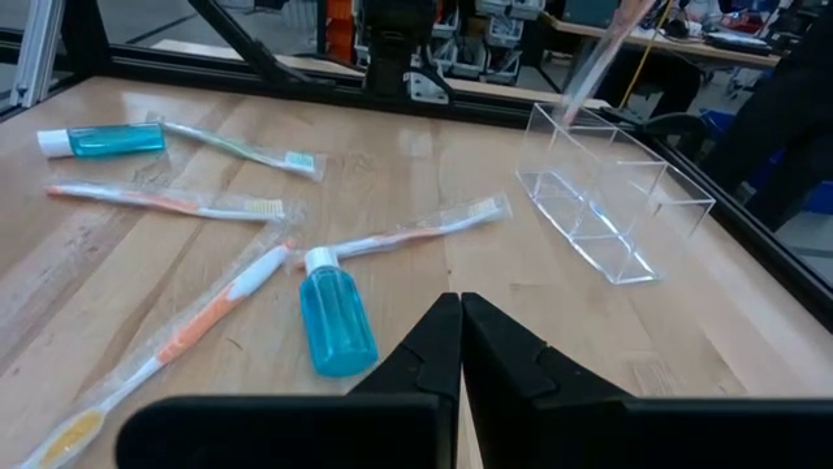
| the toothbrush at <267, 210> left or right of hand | Left. |
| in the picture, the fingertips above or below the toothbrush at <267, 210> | Below. |
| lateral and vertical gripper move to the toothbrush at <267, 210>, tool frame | 132 mm to the left and 42 mm down. |
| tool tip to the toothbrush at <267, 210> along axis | 226 mm. |
